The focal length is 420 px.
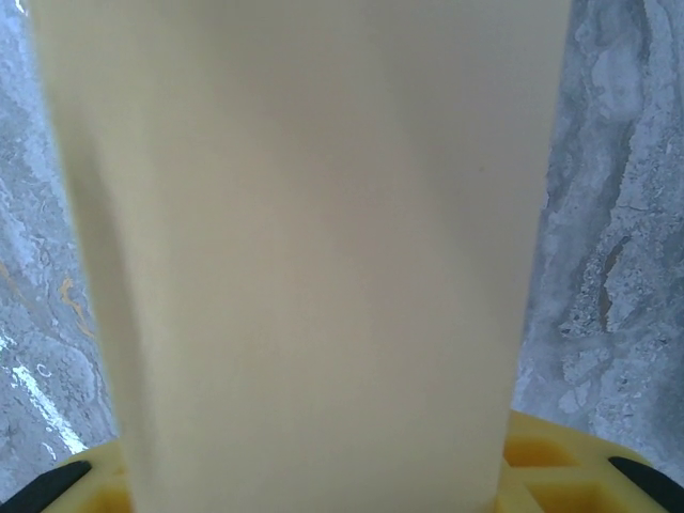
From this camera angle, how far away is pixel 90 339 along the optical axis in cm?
15.9

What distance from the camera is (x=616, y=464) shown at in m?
0.060

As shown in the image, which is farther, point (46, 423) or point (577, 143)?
point (46, 423)

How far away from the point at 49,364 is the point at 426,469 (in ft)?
0.546

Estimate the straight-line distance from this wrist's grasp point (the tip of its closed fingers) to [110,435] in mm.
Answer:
133

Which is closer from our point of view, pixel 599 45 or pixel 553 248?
pixel 599 45

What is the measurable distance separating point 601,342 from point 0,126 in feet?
0.759

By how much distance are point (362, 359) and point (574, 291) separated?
0.140 m

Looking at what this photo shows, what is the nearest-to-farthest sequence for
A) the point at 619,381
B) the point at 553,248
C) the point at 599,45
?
the point at 599,45
the point at 553,248
the point at 619,381

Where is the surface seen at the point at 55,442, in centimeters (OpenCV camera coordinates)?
(-12.1, 7.8, 17.4)

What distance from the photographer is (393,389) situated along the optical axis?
5.2cm

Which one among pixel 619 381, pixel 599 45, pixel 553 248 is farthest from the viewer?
pixel 619 381

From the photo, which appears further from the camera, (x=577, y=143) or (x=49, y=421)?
(x=49, y=421)

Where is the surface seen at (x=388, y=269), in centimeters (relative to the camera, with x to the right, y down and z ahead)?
(0.5, 0.2, 5.0)

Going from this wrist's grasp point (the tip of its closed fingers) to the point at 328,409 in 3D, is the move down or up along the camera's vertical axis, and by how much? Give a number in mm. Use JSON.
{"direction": "up", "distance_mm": 16}

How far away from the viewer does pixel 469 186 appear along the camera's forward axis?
0.161 ft

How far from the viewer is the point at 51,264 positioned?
5.85 inches

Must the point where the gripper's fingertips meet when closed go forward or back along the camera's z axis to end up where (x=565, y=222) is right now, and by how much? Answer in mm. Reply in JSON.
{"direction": "forward", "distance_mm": 58}

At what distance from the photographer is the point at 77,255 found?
0.485ft

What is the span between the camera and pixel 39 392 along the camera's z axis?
166mm

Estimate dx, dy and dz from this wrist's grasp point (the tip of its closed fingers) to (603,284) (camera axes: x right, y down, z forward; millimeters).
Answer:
(100, -25, 67)

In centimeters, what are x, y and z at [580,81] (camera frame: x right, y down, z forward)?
(7.8, -5.8, 13.6)

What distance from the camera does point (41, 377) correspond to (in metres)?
0.163

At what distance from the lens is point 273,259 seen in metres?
0.050

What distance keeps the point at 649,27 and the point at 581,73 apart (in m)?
0.023

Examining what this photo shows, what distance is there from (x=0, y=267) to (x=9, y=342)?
31 millimetres
